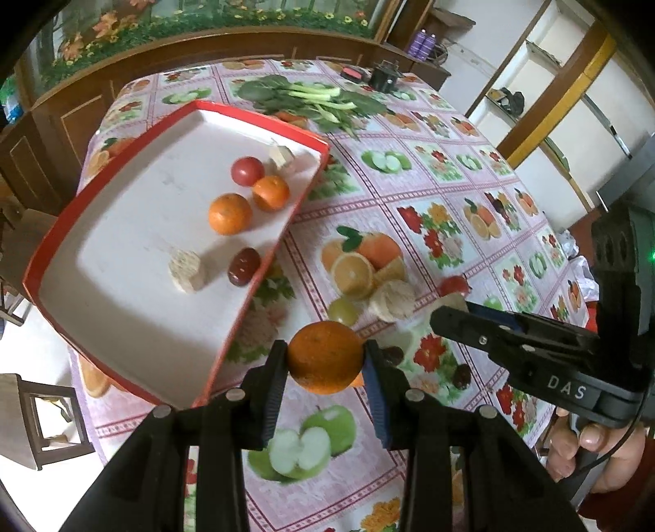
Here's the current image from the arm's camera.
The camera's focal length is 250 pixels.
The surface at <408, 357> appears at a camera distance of 20.7 cm.
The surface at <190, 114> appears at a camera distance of 23.9 cm.
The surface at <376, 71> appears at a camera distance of 40.5 cm.
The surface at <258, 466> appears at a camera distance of 13.9 cm.
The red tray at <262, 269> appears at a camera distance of 16.7 cm.
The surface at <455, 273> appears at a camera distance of 26.3 cm.
